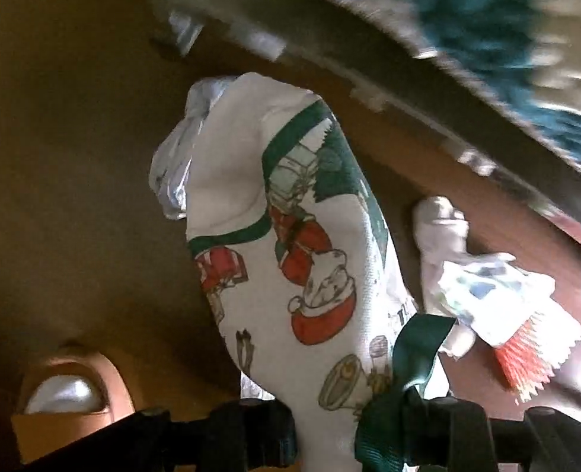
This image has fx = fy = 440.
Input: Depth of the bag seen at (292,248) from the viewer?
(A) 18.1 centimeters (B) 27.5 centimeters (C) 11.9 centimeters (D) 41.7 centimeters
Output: C
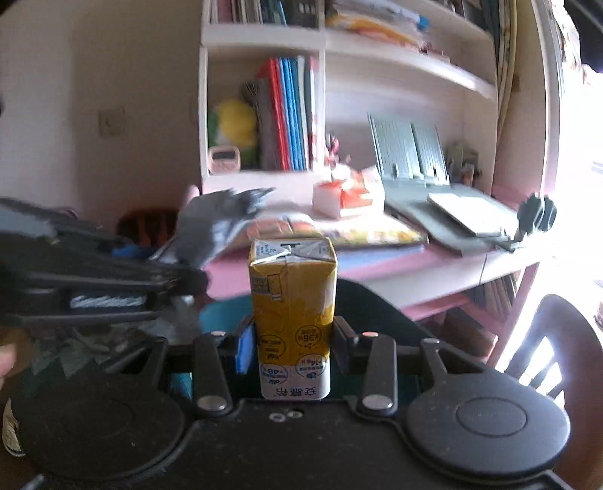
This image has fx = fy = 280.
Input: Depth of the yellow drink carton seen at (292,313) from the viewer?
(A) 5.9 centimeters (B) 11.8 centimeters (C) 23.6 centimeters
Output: B
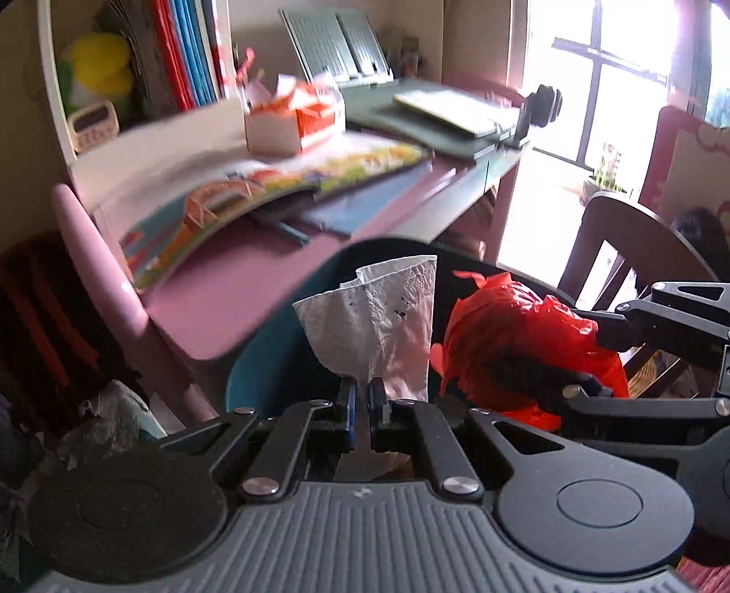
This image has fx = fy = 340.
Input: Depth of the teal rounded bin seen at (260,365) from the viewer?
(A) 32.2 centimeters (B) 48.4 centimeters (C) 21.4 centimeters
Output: C
